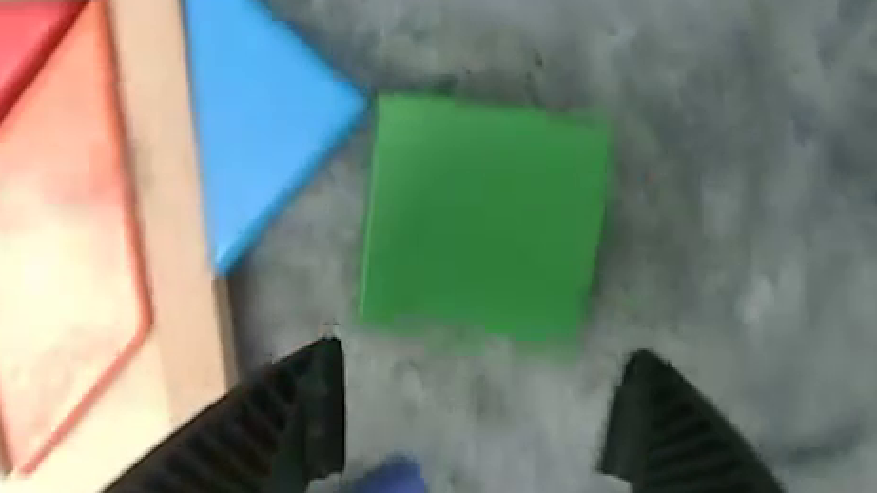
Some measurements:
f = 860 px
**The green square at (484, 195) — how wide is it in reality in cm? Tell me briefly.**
3.5 cm or so.

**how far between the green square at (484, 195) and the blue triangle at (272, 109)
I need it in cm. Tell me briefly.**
Straight line: 3.3 cm.

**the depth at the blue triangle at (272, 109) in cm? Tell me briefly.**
About 12.3 cm from the camera.

